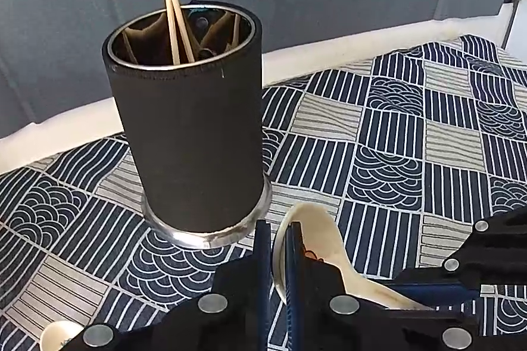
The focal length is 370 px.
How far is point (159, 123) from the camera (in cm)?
21.4
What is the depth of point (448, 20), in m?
0.641
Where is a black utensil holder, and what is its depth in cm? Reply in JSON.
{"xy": [191, 118], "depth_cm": 21.3}
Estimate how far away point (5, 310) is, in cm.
22.0
